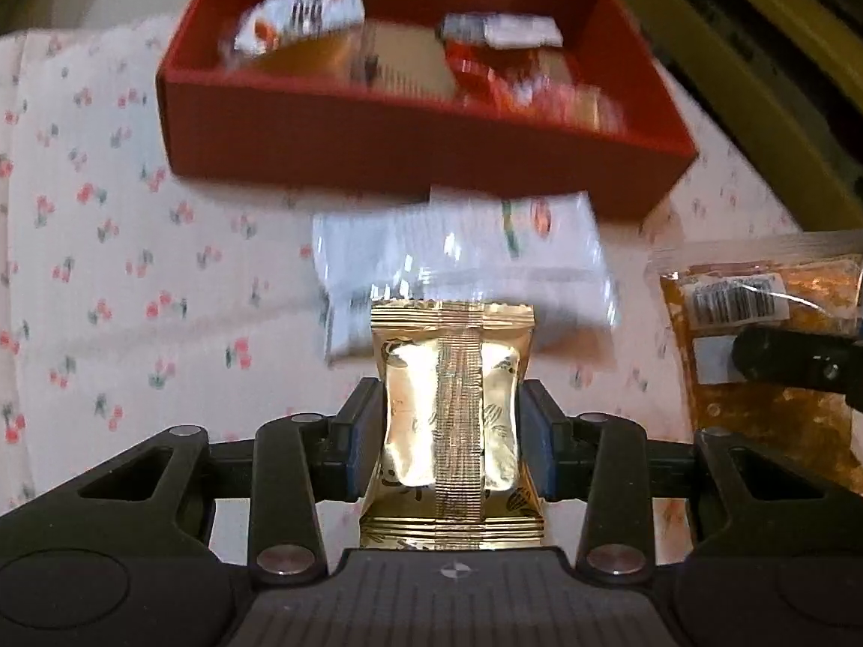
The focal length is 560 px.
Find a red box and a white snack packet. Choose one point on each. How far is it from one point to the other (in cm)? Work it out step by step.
Red box: at (250, 126), depth: about 25.2 cm
White snack packet: at (524, 251), depth: about 26.4 cm
Difference across the image: about 14.5 cm
Depth difference = 26.4 - 25.2 = 1.2 cm
Total distance = sqrt(difference across the image^2 + depth difference^2) = sqrt(14.5^2 + 1.2^2) = 14.5 cm
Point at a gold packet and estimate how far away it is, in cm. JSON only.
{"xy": [449, 485], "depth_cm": 14.0}
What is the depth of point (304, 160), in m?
0.276
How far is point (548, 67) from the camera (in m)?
0.427
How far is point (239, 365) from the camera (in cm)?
23.1
